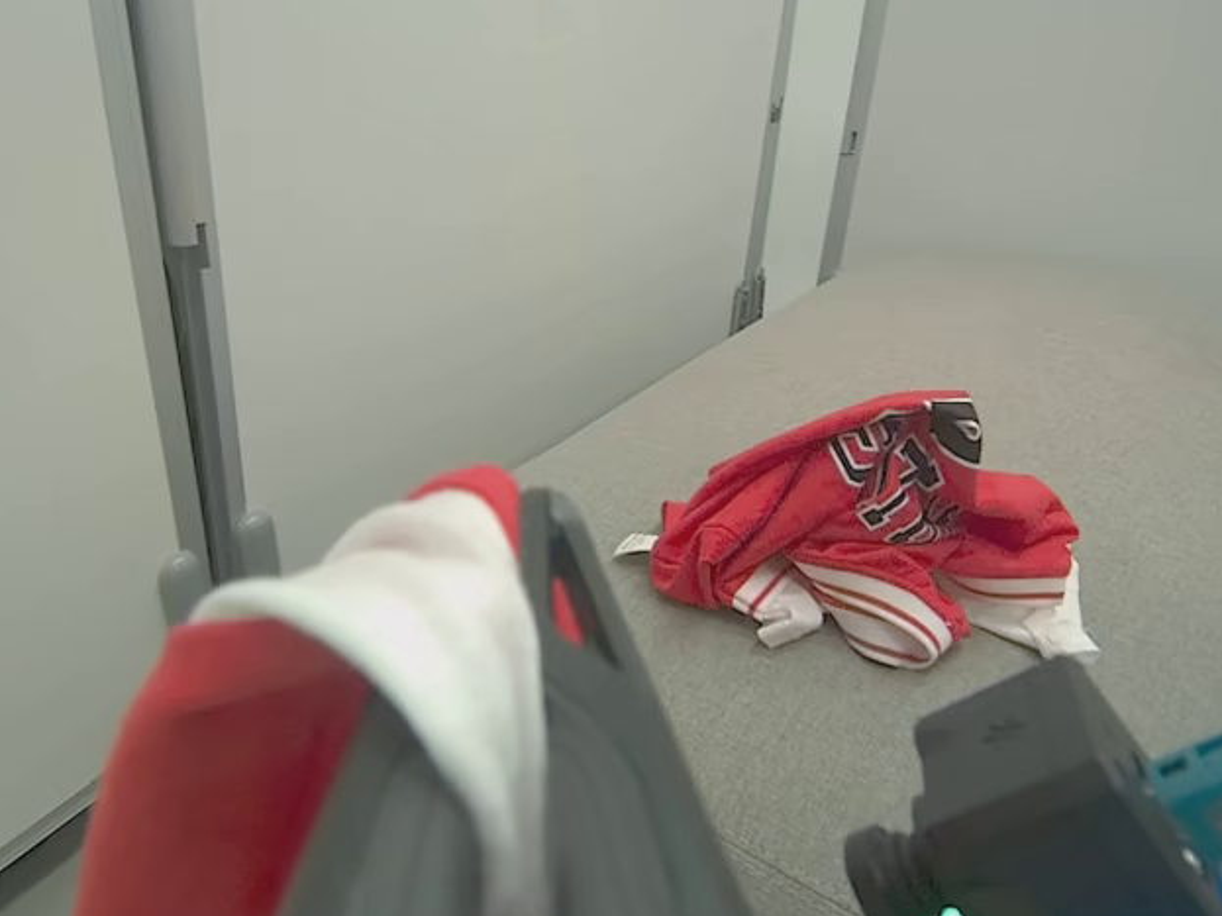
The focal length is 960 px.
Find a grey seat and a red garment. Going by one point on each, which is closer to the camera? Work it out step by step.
Grey seat: at (1156, 403), depth ~ 79.2 cm
Red garment: at (860, 497), depth ~ 48.8 cm
Depths: 48.8 < 79.2
Closer: red garment
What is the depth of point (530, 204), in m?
1.05
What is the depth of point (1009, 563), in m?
0.49
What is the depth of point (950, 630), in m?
0.47
